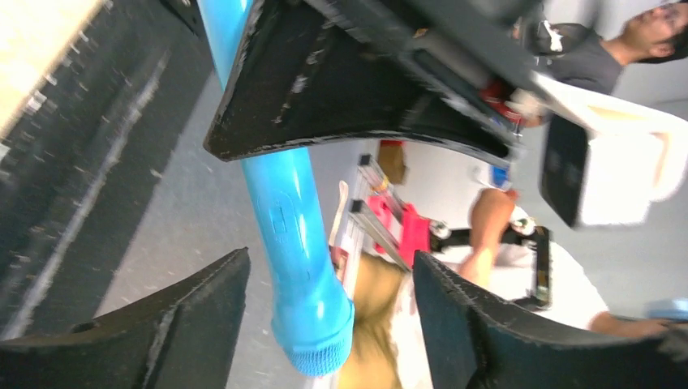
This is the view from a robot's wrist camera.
range to pixel <362, 104> ... 12.5 centimetres
range to pixel <636, 241> ... 228.6 centimetres
range to pixel <45, 116> ... 25.7 centimetres
